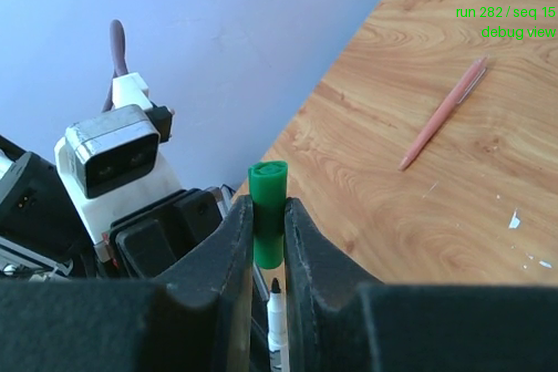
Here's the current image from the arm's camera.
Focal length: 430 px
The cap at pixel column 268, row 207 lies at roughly 13.6cm from the camera.
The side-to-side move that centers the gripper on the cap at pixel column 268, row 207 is 0.5cm right.
